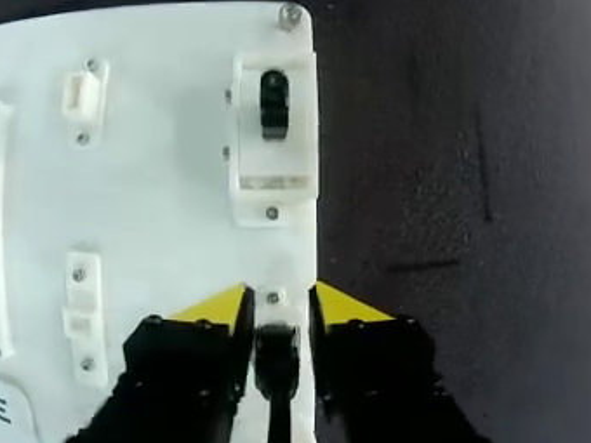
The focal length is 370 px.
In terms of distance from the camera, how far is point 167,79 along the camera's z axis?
13.3 centimetres

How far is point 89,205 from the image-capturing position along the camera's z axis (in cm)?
13.2

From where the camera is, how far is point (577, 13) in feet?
0.54

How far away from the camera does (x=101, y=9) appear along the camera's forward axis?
0.423 feet

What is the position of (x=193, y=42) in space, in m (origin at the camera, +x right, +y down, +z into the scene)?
(-0.042, -0.072, 0.134)

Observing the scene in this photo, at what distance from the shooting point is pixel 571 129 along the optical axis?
0.532 feet

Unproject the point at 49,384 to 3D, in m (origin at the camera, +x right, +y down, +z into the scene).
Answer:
(-0.112, 0.083, 0.132)

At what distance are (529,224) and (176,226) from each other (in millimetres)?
164

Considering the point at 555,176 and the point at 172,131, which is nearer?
the point at 172,131

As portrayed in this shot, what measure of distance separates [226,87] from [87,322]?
0.11 m

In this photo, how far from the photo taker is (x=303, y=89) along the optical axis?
0.12 m

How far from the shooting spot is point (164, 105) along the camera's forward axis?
0.438 ft

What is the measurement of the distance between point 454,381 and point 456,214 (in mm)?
83

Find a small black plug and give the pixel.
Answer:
(273,360)

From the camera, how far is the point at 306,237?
0.14 metres

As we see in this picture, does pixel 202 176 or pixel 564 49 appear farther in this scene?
pixel 564 49

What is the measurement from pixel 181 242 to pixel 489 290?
5.49 inches
